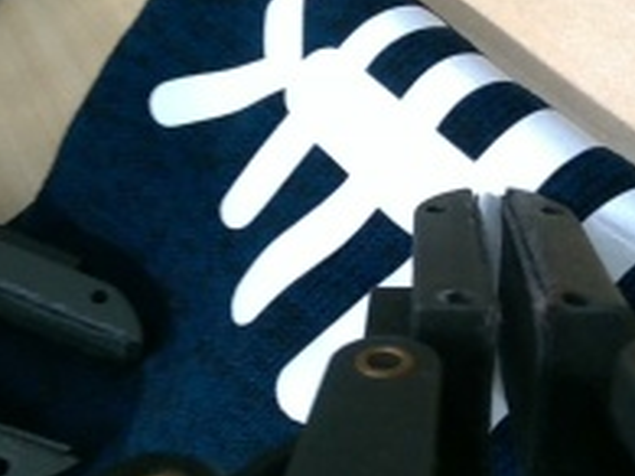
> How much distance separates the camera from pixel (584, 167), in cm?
9.1cm
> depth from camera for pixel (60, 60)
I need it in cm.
23.6cm
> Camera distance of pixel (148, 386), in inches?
6.1in
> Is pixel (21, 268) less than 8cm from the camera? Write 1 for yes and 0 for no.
0
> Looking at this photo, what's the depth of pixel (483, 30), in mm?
152mm
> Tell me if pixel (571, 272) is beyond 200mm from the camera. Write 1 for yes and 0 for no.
0
